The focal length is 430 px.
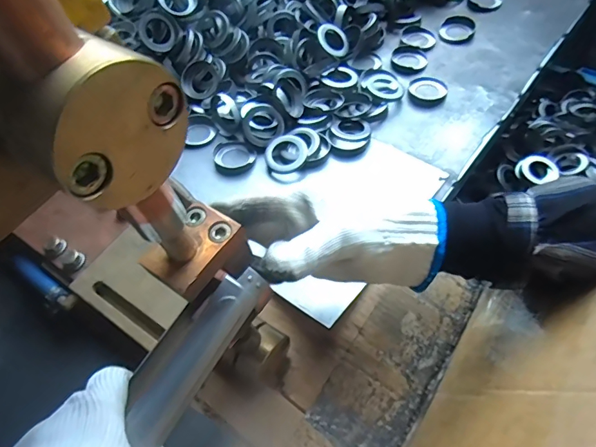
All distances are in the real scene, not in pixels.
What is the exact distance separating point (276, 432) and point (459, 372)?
0.17m

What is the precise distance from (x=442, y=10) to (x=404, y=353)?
56.3cm

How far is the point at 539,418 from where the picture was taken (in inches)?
10.83

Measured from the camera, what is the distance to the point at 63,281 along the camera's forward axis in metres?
0.41

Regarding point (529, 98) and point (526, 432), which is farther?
point (529, 98)

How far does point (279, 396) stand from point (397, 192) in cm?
27.8

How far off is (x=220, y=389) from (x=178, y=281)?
0.677ft

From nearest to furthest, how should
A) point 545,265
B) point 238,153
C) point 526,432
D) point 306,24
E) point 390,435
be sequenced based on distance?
point 526,432 → point 545,265 → point 390,435 → point 238,153 → point 306,24

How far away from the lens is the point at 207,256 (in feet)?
0.78

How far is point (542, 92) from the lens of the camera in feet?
2.51

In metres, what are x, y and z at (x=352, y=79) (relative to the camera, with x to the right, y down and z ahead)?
(0.075, -0.200, 0.598)

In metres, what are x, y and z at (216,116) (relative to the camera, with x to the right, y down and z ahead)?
(-0.109, -0.143, 0.576)

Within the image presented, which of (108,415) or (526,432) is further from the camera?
(526,432)

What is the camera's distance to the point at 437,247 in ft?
1.08

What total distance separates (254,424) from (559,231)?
297mm

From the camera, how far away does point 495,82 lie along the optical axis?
59.7cm

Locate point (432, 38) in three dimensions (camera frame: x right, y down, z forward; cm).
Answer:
(20.7, -28.4, 66.3)

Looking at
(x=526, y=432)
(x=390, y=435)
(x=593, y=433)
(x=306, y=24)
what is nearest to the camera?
(x=593, y=433)

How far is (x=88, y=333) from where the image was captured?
0.40 metres

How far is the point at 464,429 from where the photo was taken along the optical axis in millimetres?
330

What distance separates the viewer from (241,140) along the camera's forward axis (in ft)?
1.85

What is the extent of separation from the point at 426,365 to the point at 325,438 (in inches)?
4.66

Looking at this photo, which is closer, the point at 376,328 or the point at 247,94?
the point at 376,328
